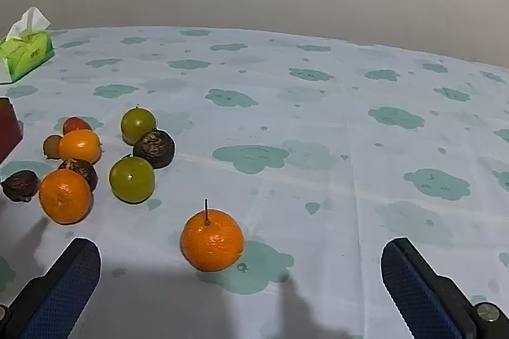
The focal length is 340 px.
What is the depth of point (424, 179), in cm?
28.2
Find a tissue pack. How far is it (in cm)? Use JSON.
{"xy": [13, 57], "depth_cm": 47.5}
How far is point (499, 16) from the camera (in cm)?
65.5
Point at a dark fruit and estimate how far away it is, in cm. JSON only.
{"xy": [156, 148], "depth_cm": 29.0}
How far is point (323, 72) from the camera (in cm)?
48.9
